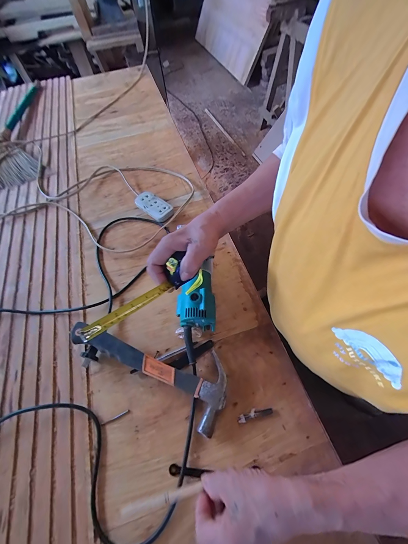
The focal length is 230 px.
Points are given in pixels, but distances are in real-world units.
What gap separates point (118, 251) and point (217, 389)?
0.41 meters

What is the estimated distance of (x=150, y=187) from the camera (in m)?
0.73

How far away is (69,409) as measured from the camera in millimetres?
423

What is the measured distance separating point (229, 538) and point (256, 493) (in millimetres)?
49

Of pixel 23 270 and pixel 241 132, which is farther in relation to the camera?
pixel 241 132

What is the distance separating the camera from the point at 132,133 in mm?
898

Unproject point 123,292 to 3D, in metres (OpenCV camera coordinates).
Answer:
(-0.188, 0.049, 0.536)

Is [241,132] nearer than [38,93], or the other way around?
[38,93]

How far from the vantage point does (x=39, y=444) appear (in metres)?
0.40

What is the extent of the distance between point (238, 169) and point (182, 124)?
946 millimetres

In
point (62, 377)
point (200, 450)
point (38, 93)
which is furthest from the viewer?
point (38, 93)

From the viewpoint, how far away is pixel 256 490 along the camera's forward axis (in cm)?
26.7

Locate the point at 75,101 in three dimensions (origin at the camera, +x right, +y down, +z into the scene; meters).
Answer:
(-0.607, -0.806, 1.076)

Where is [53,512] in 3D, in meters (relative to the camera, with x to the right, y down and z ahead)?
(-0.234, 0.374, 0.355)

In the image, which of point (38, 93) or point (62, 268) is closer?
point (62, 268)

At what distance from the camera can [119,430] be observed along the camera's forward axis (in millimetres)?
401

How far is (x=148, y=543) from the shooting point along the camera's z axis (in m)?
0.33

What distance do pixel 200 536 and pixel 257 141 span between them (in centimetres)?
257.0

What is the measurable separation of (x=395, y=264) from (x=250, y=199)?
10.35 inches

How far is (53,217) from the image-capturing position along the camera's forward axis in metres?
0.69

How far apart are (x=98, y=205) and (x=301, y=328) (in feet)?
2.16

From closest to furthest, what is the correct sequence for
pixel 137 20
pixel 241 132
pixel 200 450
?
pixel 200 450 → pixel 137 20 → pixel 241 132

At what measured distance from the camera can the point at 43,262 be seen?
609 mm
